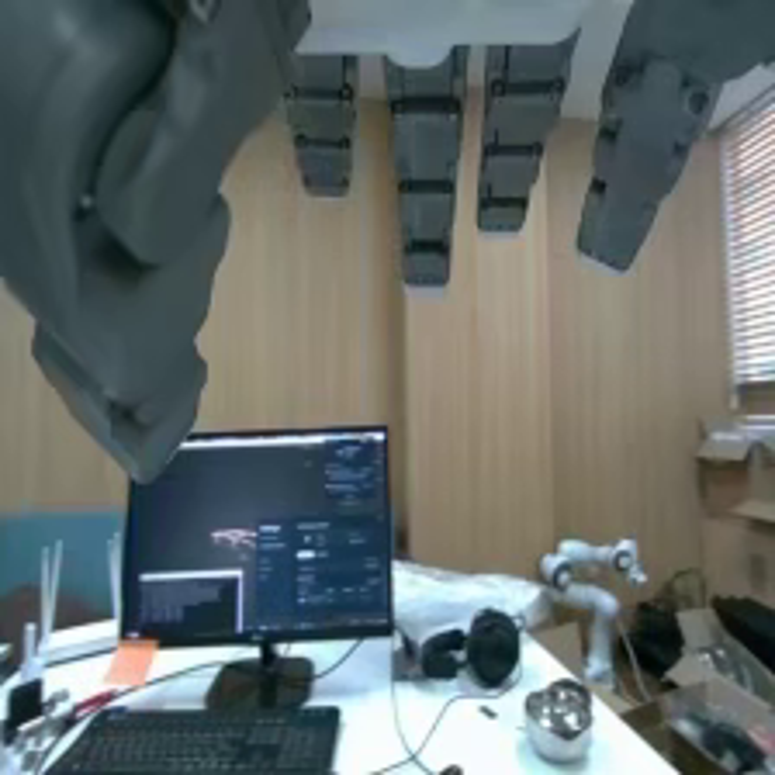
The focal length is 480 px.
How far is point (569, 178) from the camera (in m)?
3.104
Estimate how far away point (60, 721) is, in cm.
86.9
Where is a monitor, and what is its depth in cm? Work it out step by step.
Location: (243, 538)
Opposite edges: (125, 543), (392, 532)
Size in the image = √((392 − 125)² + (543 − 532)²) = 267 px
Physical size ≈ 55.0 cm
Distance = focal length × physical size ÷ size in the image = 480 × 55.0 ÷ 267 = 98.9 cm
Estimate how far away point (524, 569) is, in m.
2.636
